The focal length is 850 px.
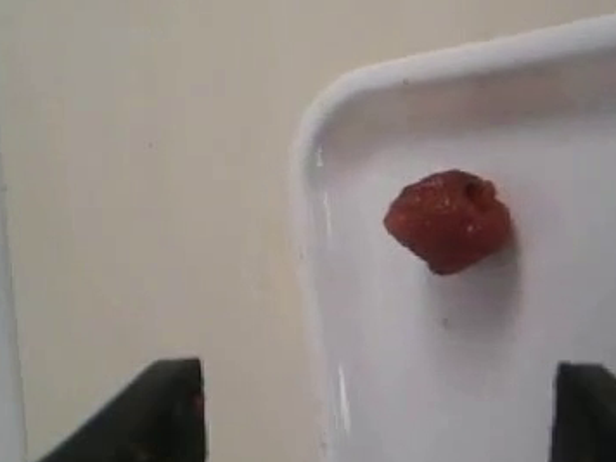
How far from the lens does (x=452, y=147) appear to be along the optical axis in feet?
0.639

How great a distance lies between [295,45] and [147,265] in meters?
0.097

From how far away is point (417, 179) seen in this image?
0.202 m

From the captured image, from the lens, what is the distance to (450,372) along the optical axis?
0.666 ft

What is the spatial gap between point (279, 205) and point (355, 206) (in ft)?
0.100

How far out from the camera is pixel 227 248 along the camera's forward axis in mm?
257

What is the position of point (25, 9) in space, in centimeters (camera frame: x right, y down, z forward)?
(-10.2, -8.1, 31.8)

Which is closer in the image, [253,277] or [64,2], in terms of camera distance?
[253,277]

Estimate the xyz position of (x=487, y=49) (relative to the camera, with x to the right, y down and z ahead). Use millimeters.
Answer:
(38, -39, 177)

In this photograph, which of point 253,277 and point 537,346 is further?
point 253,277

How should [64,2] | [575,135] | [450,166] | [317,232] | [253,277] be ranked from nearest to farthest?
[575,135] < [450,166] < [317,232] < [253,277] < [64,2]

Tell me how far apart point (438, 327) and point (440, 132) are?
0.047 meters

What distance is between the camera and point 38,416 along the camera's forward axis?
1.138 feet

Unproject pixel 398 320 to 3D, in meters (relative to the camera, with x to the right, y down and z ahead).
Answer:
(0.023, 0.022, 0.212)

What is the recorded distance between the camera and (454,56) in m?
0.183

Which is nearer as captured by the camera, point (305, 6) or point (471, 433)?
point (471, 433)

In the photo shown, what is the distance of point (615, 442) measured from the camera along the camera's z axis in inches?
3.62

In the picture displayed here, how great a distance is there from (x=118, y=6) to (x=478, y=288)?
0.157 metres

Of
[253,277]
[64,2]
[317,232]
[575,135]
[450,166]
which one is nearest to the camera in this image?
[575,135]

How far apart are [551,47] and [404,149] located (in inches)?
1.88

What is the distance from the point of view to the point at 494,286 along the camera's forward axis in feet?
0.627

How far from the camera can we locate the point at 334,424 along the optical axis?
227mm
